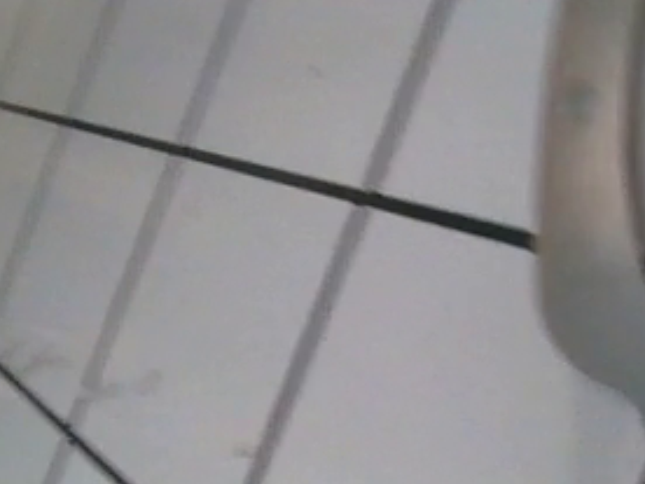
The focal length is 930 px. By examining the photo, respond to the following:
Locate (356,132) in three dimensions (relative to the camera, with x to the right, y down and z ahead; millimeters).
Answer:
(9, -28, 240)

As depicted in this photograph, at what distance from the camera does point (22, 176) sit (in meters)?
0.41

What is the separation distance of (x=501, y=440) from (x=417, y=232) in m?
0.06

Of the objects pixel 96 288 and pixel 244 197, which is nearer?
pixel 244 197

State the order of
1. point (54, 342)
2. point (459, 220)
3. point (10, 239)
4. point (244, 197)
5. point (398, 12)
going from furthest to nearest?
point (10, 239)
point (54, 342)
point (244, 197)
point (398, 12)
point (459, 220)

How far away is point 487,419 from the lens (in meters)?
0.18

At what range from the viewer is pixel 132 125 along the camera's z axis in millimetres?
341

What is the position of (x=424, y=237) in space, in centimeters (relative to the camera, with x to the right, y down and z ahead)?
(2.3, -0.1, 20.9)

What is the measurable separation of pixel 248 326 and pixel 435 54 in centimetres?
8.5

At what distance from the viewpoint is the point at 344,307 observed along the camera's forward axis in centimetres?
22.1

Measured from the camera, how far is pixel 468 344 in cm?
18.9

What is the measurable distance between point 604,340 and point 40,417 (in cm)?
22.2

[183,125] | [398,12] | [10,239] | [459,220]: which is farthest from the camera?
[10,239]

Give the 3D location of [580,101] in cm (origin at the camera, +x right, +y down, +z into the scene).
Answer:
(5.2, -2.8, 18.8)

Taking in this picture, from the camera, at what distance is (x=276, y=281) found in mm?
245

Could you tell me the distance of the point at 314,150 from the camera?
0.25 metres

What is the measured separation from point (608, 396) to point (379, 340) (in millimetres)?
62

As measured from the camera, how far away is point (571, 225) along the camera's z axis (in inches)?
7.05

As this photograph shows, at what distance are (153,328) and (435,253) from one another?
114 mm

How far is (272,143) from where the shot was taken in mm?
268

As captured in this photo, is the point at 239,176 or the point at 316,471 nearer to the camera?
the point at 316,471

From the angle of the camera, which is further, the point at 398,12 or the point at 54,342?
the point at 54,342

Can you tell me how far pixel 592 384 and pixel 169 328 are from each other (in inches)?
5.81
